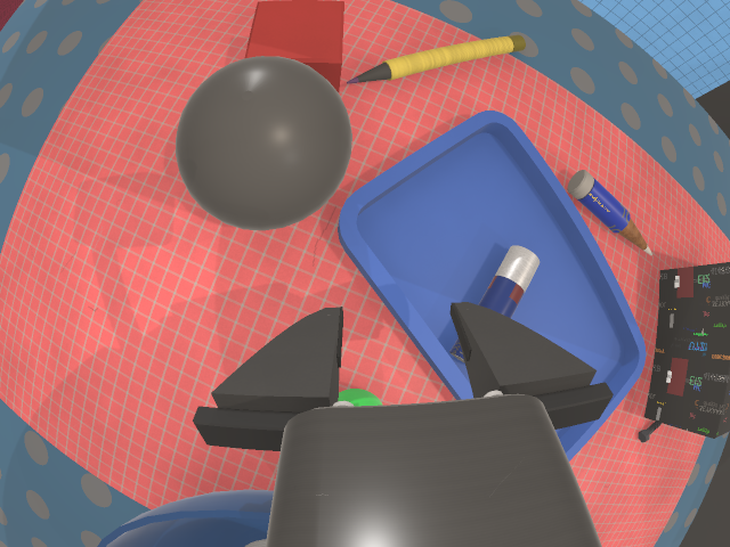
Input: Kindly provide the distance between the battery @ (x=507, y=286) and the block @ (x=300, y=34). Report lengths in m. Digits only.
Output: 0.156
Input: Please report how much more distance separates the camera from the bolt @ (x=645, y=433) than from the ball @ (x=264, y=143). Report lengths in m. Digits only.
Output: 0.080
Input: What's the camera depth reading for the spot at pixel (x=574, y=292)? Report lengths in m. Digits only.
Output: 0.185
Input: I want to know how far the battery @ (x=507, y=286) is from the camera. Report lengths in m. Digits only.
Output: 0.161
Input: How far does the camera sit from the tray @ (x=469, y=241)? Report lengths in m. Digits only.
Output: 0.178
